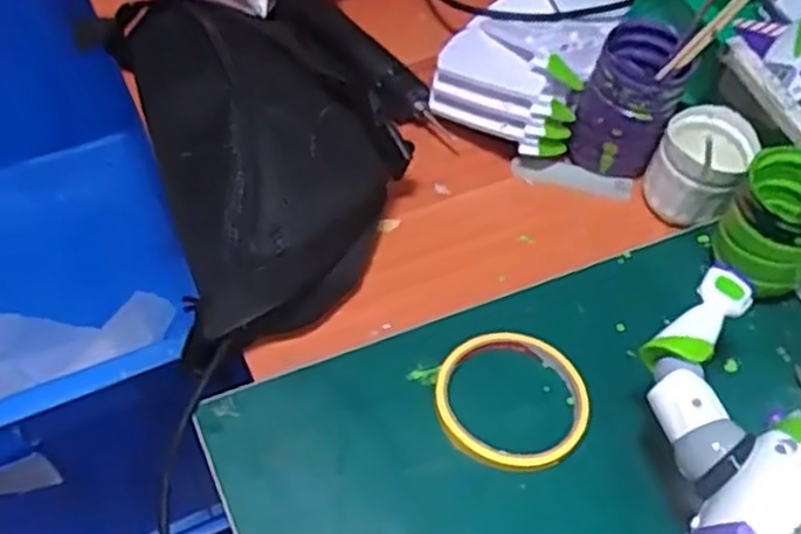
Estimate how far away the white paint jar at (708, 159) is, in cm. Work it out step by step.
Opposite edges: (730, 109), (659, 220)
Real size ≈ 9.4 cm
Apparent size = √((730 - 659)² + (220 - 109)²) = 132 px
Focal length ≈ 820 px
Distance from the camera = focal length · real size / apparent size = 820 · 9.4 / 132 = 58.4 cm
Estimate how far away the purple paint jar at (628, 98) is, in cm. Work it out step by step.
Opposite edges: (665, 25), (593, 173)
Real size ≈ 11.8 cm
Apparent size = √((665 - 593)² + (173 - 25)²) = 165 px
Distance from the camera = focal length · real size / apparent size = 820 · 11.8 / 165 = 58.6 cm
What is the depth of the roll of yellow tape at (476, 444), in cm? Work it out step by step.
Opposite edges: (433, 403), (591, 403)
Real size ≈ 9.4 cm
Apparent size = 591 - 433 = 158 px
Distance from the camera = focal length · real size / apparent size = 820 · 9.4 / 158 = 48.8 cm
